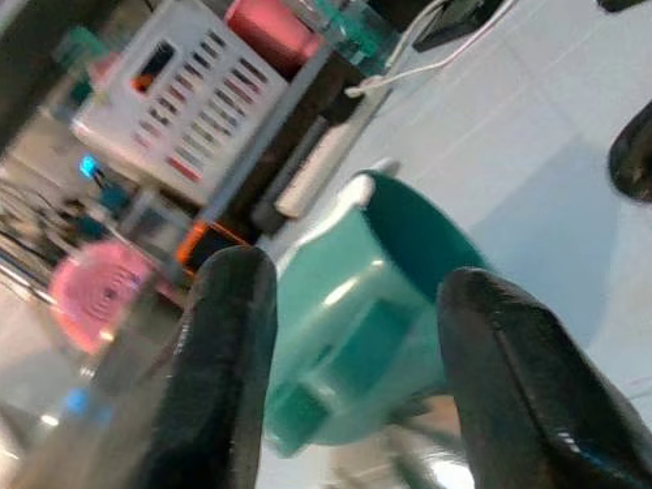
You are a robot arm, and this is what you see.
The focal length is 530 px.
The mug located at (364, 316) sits 16.3 centimeters from the camera.
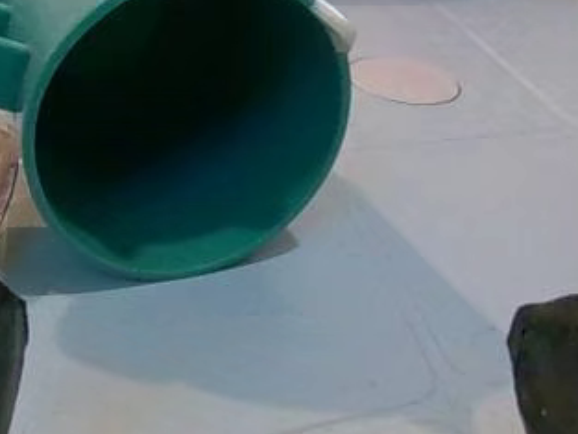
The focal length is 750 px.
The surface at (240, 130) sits 22.5 centimeters from the camera.
